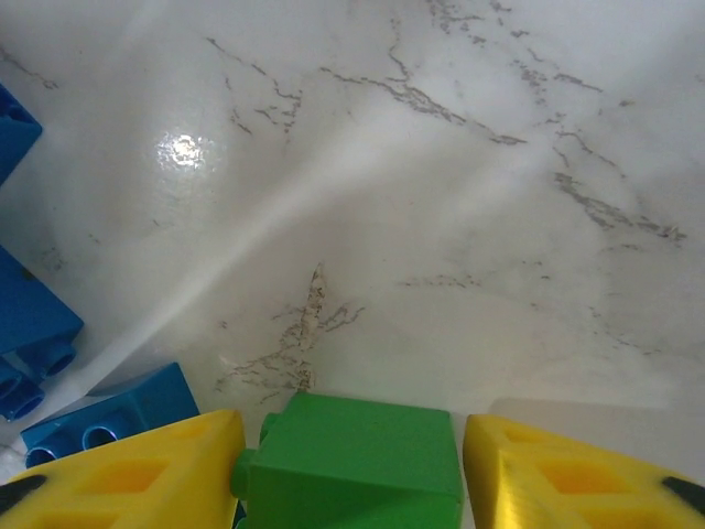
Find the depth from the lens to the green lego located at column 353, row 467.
~7.8 centimeters
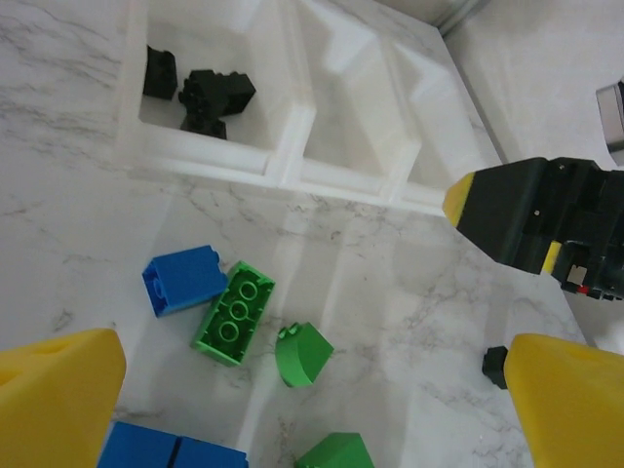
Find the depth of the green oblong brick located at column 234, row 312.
~26.2 centimeters
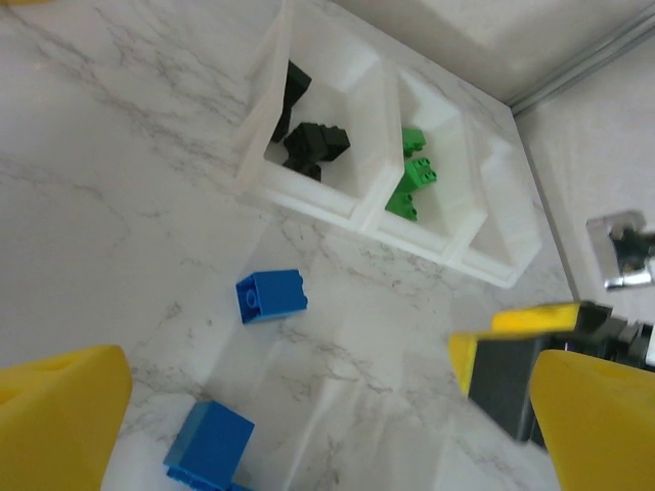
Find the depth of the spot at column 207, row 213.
~31.2 centimeters
